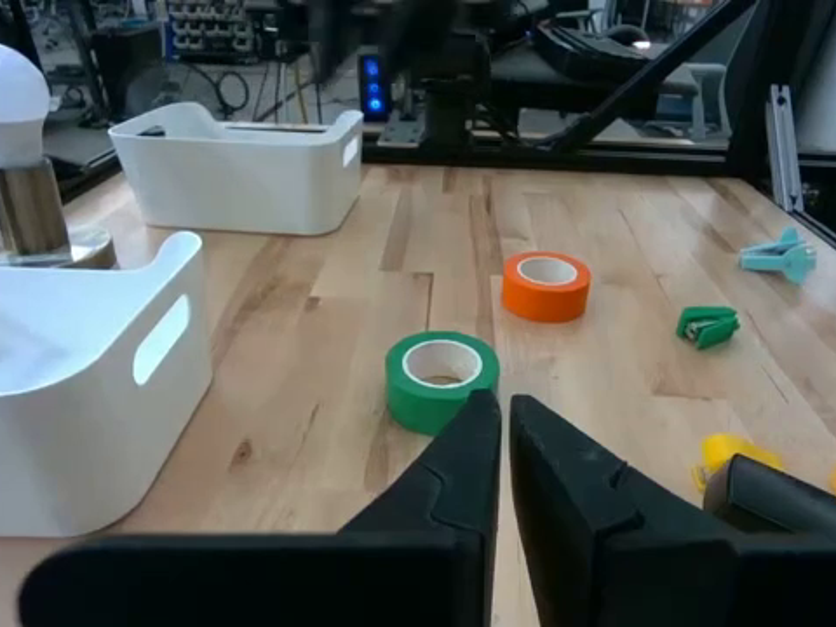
[request] For a person standing where the camera is and facing the same way, which hand, left or right, is nearer to the white bin seen at column 47, row 356?
[reply] left
[request] If the image centre were the origin and the x-axis pointed left, would the white bin seen at column 47, row 356's x value be positive or negative?
[reply] positive
